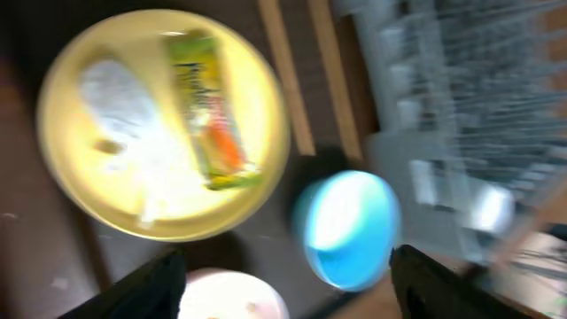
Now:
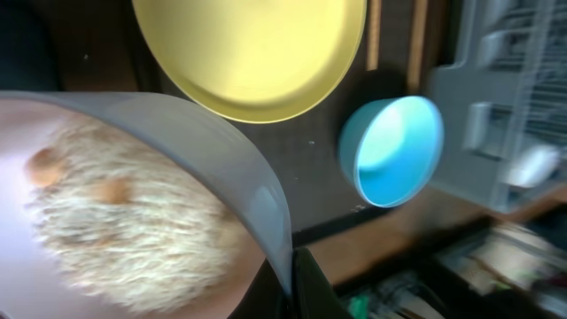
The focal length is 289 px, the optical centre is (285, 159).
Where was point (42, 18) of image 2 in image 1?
out of view
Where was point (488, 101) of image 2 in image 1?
[425, 156]
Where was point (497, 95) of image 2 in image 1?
[428, 151]
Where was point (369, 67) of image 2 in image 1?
[305, 152]
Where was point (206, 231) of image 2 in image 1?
out of view
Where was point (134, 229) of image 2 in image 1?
out of view
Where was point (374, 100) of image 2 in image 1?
[319, 180]
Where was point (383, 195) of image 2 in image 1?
[350, 276]
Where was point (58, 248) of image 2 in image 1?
out of view
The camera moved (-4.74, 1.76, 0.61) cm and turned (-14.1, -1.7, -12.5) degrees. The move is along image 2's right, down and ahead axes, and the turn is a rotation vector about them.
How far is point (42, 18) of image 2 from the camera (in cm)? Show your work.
Match in image 1: out of view, so can't triangulate
Estimated depth ≈ 17.7 cm
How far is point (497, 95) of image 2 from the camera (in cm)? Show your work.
Match in image 1: (428, 151)
Lens distortion: small
Corrected for the turn = (428, 151) rotated by (14.1, 1.7, 12.5) degrees = (449, 112)
Disparity in x = 449 − 497 = -48 px
Pixels from centre = 449 − 285 = 164 px
Depth = (focal length × move right − pixels from centre × move ahead) / disparity = (289 × (-4.74) − 164 × 0.61) / (-48) = (-1369.86 − 100.04) / (-48) = -1469.9 / (-48) = 30.6 cm
